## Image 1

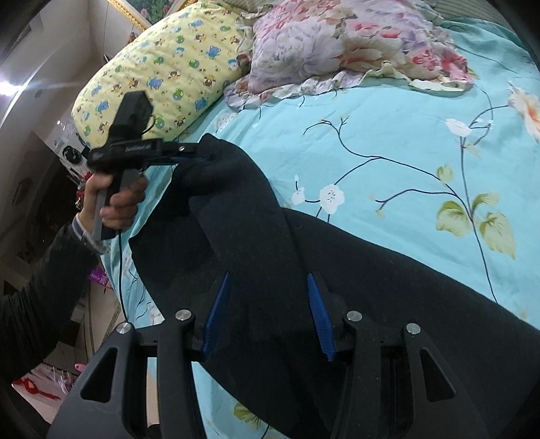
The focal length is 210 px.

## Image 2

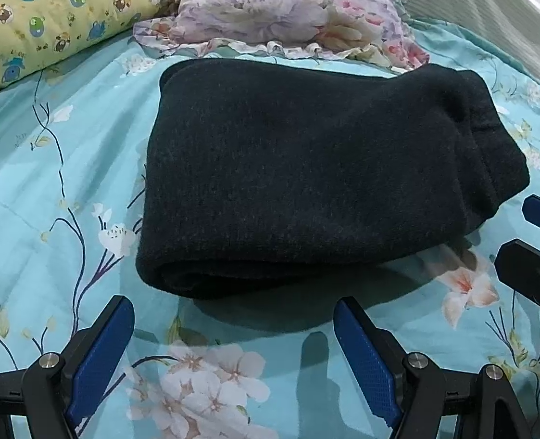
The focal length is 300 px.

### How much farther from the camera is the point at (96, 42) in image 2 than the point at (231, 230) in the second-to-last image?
0.13 m

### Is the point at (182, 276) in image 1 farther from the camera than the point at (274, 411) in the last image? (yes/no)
yes

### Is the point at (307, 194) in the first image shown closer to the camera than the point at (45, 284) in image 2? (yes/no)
no

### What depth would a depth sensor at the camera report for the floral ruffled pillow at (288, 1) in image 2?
0.35 m

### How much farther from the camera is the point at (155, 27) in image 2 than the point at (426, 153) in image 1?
0.21 m

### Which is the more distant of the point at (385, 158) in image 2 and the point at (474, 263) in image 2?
the point at (474, 263) in image 2

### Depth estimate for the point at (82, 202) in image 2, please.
0.17 m

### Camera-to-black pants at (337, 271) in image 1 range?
0.14 m

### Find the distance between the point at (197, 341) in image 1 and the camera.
0.07 m

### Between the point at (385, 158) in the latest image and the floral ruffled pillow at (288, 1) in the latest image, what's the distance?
0.36 m

